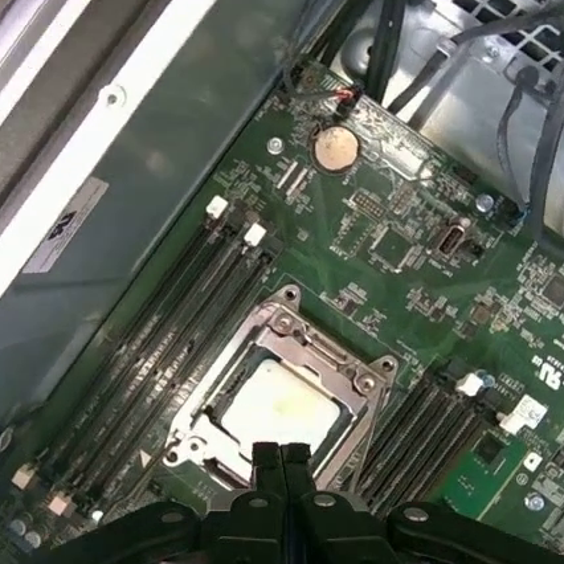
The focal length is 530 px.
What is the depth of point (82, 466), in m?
0.242
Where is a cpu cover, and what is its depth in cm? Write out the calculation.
Position in the image: (346, 384)
Opposite edges: (213, 362), (359, 469)
Size in the image = sqrt((359 - 213)^2 + (469 - 362)^2) = 181 px
Physical size ≈ 8.4 cm
Distance = focal length * physical size / size in the image = 530 * 8.4 / 181 = 24.6 cm
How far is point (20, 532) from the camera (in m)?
0.241
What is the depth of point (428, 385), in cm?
23.9
